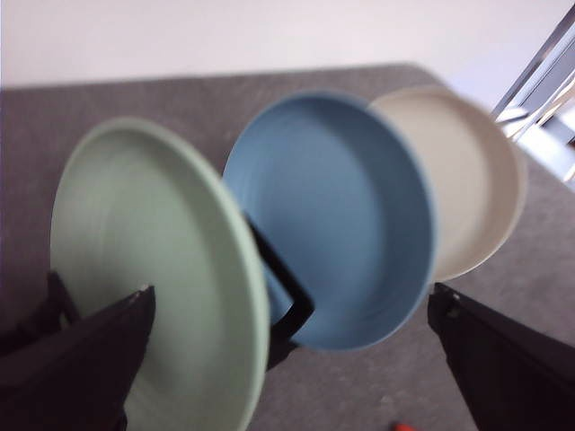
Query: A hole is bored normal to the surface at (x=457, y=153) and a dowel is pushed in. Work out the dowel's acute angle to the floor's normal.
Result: Roughly 62 deg.
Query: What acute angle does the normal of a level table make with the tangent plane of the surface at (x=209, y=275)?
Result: Roughly 17 deg.
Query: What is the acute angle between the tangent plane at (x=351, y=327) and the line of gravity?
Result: Roughly 26 deg.
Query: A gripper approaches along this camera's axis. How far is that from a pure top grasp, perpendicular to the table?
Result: Roughly 45 deg.
